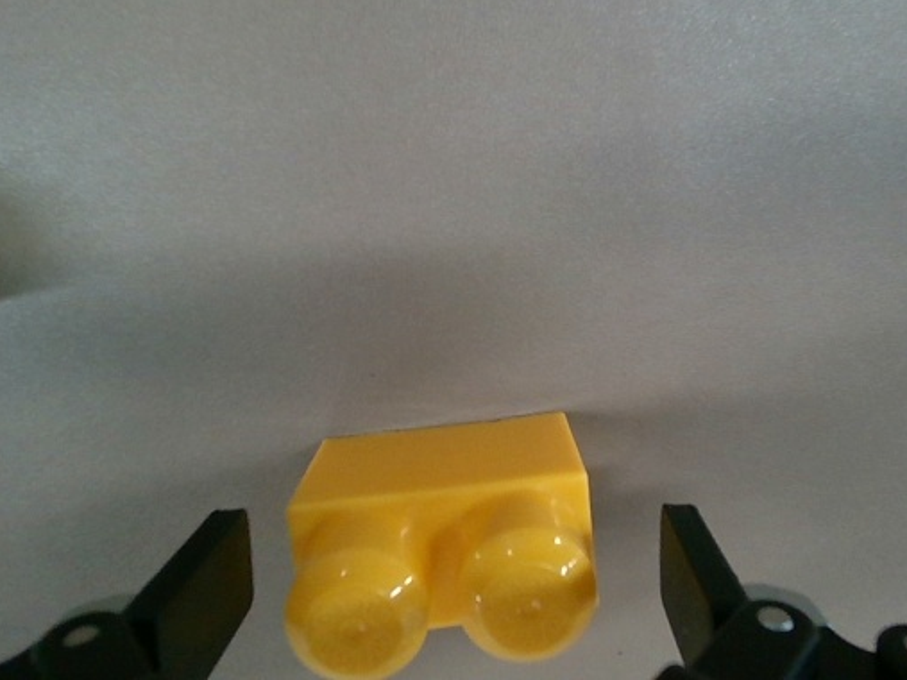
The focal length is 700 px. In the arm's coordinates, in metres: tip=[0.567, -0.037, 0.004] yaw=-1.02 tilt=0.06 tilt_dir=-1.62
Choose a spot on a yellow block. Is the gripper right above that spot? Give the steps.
Yellow block: at (444, 548)
Spot straight below the gripper: (459, 520)
Gap right in the picture ≈ -0.003 m
Gap up in the picture ≈ 0.005 m, ignoring height (the point only appears below the landing spot because of the viewpoint)
Picture right, in the arm's axes = (cos(yaw), sin(yaw)) = (cos(-1.02), sin(-1.02)) = (0.523, -0.852)
Picture up, in the arm's axes = (-sin(yaw), cos(yaw)) = (0.852, 0.523)
Move = gap right * picture right + gap up * picture up = -0.003 * (0.523, -0.852) + 0.005 * (0.852, 0.523) = (0.003, 0.005) m
Target = tip + move = (0.567, -0.037) + (0.003, 0.005) = (0.570, -0.032) m
Length of the move = sqrt(0.003^2 + 0.005^2) = 0.006 m
Lined up (within 0.02 m)? 0.006 < 0.02, so yes
